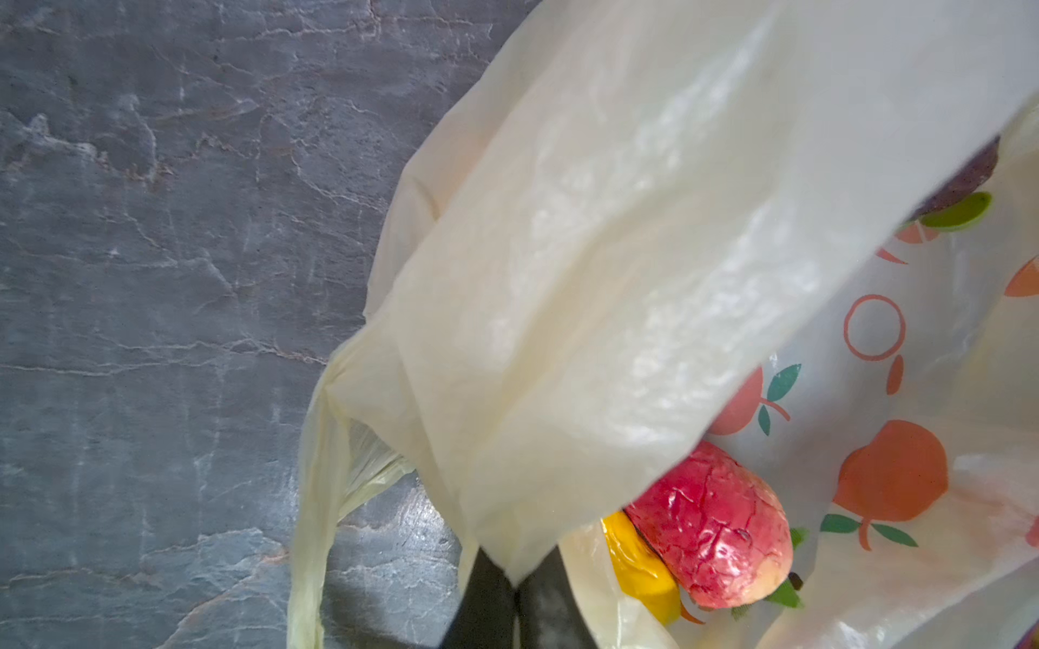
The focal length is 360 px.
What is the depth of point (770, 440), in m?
0.17
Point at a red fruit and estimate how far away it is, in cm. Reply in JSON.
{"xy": [709, 517], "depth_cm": 12.3}
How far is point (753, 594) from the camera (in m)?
0.12
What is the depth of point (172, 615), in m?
0.12
